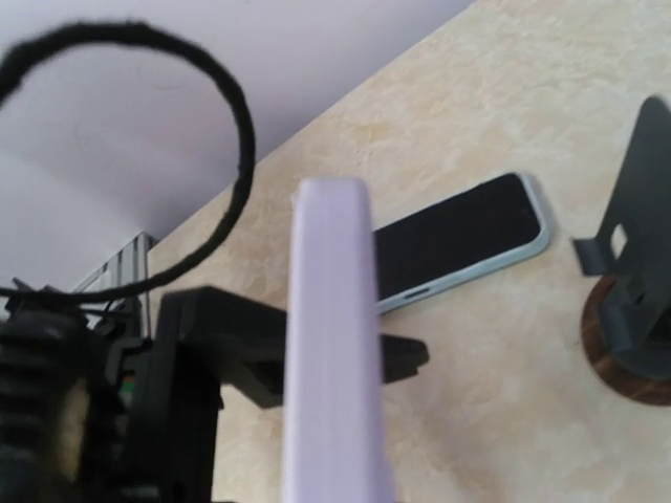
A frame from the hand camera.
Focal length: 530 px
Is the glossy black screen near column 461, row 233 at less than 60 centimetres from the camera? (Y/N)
Y
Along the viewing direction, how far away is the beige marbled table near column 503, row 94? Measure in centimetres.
44.8 centimetres
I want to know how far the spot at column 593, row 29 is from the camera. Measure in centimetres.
43.0 centimetres
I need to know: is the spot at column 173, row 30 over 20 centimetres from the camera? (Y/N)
Y
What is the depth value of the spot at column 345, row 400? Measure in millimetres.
65 millimetres
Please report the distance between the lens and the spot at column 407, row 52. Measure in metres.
0.574 metres
